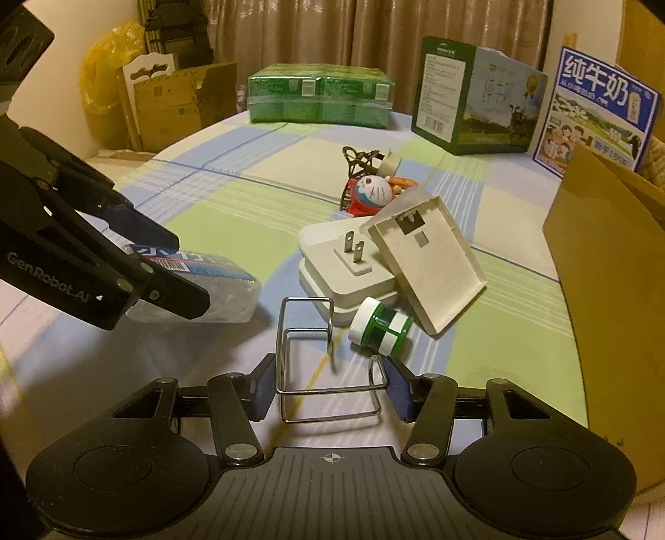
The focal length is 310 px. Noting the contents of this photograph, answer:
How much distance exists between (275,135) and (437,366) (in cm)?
45.5

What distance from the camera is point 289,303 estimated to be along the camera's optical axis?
0.741 ft

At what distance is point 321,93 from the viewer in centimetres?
48.0

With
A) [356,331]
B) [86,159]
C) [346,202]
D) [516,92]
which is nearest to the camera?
[356,331]

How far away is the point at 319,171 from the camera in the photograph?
1.255 ft

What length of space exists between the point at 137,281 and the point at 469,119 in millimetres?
521

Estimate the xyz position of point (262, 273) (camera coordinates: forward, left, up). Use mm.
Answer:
(246, 55, 12)

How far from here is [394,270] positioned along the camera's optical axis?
0.693 feet

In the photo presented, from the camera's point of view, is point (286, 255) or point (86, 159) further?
point (86, 159)

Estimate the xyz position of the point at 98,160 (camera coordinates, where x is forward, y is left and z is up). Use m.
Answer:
(1.110, 1.142, 0.626)

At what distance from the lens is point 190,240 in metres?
0.273

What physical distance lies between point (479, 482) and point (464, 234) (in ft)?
0.981

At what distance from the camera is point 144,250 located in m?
0.155

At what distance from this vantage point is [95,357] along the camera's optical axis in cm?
17.5

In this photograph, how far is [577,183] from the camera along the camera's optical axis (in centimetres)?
23.8

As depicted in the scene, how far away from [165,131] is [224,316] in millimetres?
1258

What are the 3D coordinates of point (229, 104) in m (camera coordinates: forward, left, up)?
(1.101, 0.430, 0.776)

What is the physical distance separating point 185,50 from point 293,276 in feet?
6.354

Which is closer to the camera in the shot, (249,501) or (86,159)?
(249,501)

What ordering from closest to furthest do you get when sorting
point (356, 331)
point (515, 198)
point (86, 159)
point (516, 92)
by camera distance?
point (356, 331), point (515, 198), point (516, 92), point (86, 159)

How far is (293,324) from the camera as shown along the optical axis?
8.41 inches

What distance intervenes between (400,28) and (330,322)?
4.869 ft

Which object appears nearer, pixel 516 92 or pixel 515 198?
pixel 515 198
